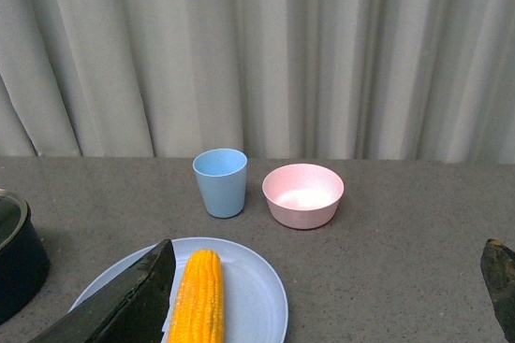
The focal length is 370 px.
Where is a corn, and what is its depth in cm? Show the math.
Location: (198, 315)
Endpoints: (173, 316), (224, 319)
Span in pixels = √((224 − 173)² + (319 − 316)²) = 51 px
Real span ≈ 4.9 cm
Depth = focal length × real span ÷ span in pixels = 370 × 4.9 ÷ 51 = 35.5 cm
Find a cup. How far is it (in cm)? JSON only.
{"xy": [221, 181], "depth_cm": 51.0}
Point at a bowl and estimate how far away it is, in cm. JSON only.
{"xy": [302, 193], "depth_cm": 60.1}
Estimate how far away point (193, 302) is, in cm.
36.5
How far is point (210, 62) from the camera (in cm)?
61.8
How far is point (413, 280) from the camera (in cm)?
44.9
